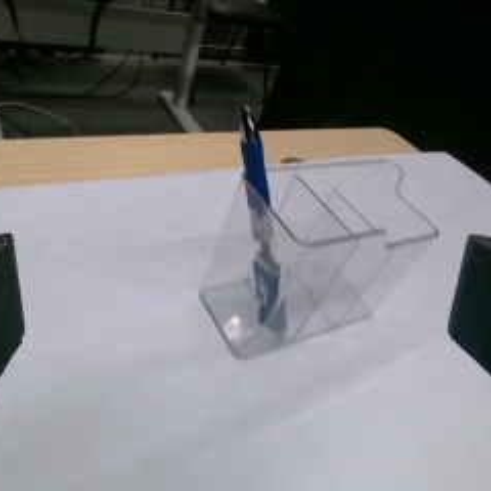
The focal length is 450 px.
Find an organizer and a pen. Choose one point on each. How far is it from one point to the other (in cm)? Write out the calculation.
Organizer: pixel (322, 271), depth ≈ 24.4 cm
Pen: pixel (264, 269), depth ≈ 24.2 cm
Gap in the image plane ≈ 3.2 cm
Depth gap = 24.4 - 24.2 = 0.2 cm
Distance = √(gap in the image plane² + depth gap²) = √(3.2² + 0.2²) = 3.2 cm
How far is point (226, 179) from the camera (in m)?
0.42
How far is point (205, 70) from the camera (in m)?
2.28
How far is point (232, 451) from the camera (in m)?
0.23
